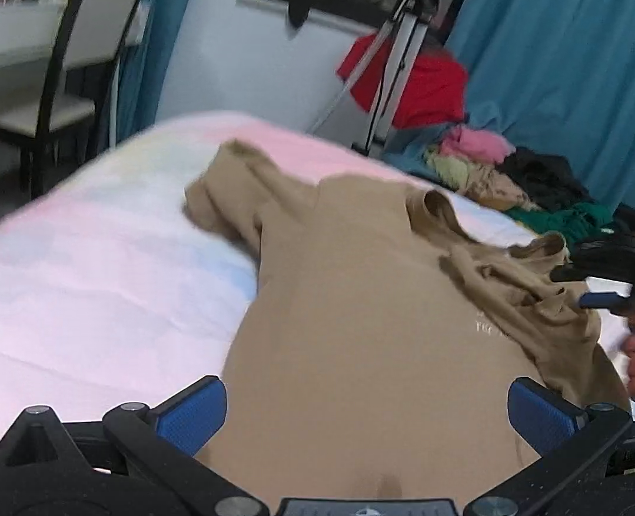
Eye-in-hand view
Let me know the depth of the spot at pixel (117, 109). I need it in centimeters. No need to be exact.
around 171 centimeters

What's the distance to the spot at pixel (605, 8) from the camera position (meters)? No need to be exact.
around 1.24 meters

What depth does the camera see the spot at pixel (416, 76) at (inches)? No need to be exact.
around 49 inches

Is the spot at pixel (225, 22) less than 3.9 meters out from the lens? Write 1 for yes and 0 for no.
1

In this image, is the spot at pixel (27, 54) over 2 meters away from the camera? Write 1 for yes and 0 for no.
0

